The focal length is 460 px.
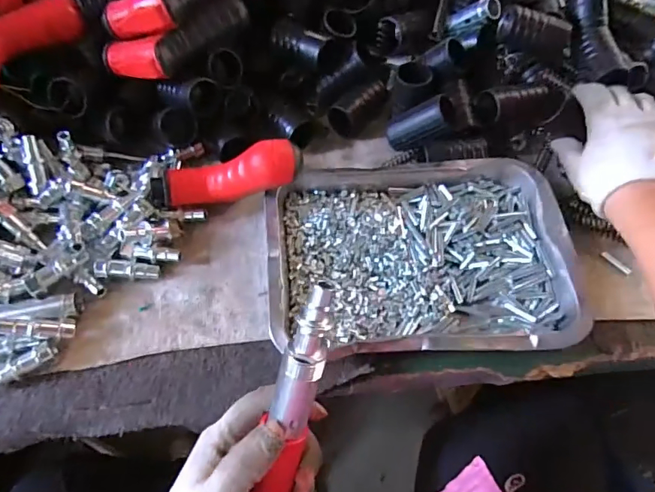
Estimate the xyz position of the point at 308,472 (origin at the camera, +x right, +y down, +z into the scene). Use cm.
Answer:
(-1.3, 14.3, 28.3)

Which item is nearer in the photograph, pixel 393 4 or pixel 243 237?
pixel 243 237

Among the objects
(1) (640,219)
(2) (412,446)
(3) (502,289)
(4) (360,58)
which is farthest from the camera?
(2) (412,446)

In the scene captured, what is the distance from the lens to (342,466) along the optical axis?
2.776 ft

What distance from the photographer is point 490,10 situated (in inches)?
19.20

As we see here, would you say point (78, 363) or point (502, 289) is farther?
point (502, 289)

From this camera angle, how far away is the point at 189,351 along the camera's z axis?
1.221 feet

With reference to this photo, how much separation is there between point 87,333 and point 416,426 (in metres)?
0.677

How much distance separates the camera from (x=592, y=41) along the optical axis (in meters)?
0.475

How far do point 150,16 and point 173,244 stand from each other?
0.197 meters

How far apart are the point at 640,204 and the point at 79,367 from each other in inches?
17.65

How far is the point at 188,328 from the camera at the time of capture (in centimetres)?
38.2

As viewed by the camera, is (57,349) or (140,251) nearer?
(57,349)

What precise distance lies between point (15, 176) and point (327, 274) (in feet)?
1.016

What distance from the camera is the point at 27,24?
0.431 metres

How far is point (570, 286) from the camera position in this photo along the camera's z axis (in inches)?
15.05

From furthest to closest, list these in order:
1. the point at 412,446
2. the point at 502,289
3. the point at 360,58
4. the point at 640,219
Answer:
the point at 412,446 > the point at 360,58 > the point at 502,289 > the point at 640,219

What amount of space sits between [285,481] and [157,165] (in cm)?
31.3

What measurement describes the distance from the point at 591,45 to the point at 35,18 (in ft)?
1.737

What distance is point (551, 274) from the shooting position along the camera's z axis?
39.9cm

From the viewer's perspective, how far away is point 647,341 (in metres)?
0.390

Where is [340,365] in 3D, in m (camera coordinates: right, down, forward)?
(0.010, 0.097, 0.365)

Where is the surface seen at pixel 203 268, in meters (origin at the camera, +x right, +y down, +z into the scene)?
(-0.113, 0.021, 0.413)
